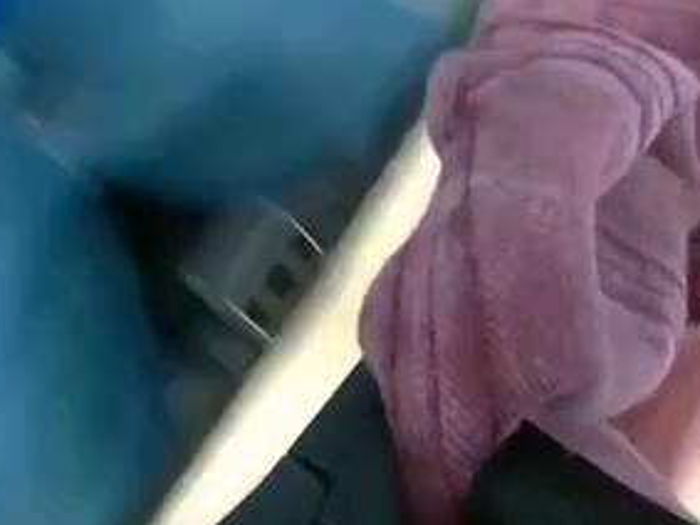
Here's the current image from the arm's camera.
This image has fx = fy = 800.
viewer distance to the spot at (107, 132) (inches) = 22.3
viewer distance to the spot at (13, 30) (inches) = 22.8
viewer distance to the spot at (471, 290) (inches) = 3.4
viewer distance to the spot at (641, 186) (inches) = 4.4
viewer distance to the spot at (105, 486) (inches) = 20.0
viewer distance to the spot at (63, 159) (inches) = 22.2
